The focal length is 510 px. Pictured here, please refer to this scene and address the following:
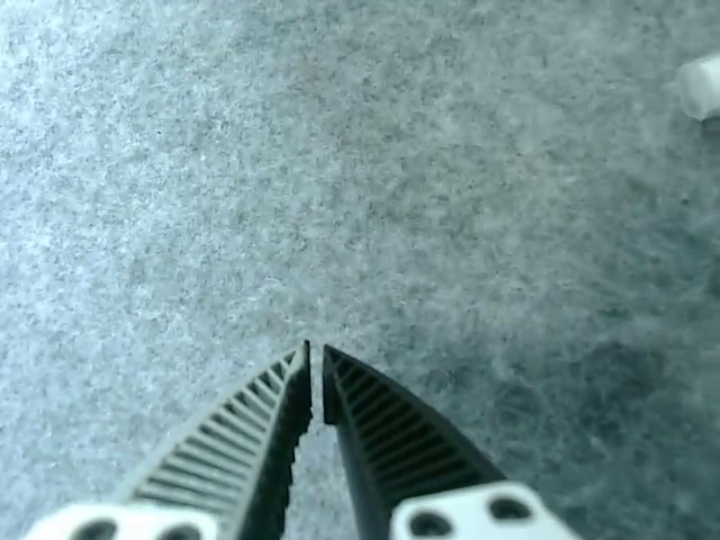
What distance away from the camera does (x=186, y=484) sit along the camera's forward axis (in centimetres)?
8.4

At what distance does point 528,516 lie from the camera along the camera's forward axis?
72mm

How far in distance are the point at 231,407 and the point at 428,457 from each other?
0.132ft

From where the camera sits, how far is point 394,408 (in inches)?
4.05

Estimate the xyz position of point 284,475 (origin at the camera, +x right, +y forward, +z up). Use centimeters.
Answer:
(-1.3, 10.0, -4.1)

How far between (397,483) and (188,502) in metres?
0.033

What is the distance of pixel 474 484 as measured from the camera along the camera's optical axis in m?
0.083

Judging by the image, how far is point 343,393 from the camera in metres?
0.110

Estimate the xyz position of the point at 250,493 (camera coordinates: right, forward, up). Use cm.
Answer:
(-1.6, 8.1, -3.6)

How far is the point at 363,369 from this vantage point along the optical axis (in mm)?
118

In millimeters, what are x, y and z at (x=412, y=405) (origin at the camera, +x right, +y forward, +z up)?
(13, 103, -28)

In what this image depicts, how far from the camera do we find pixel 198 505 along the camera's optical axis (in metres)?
0.080

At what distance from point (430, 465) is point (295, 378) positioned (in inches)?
1.55

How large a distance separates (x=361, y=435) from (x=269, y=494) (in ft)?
0.063

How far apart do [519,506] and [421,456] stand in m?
0.020

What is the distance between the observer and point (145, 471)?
87 millimetres

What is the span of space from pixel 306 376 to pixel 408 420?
3.3 centimetres

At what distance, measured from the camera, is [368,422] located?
0.327ft
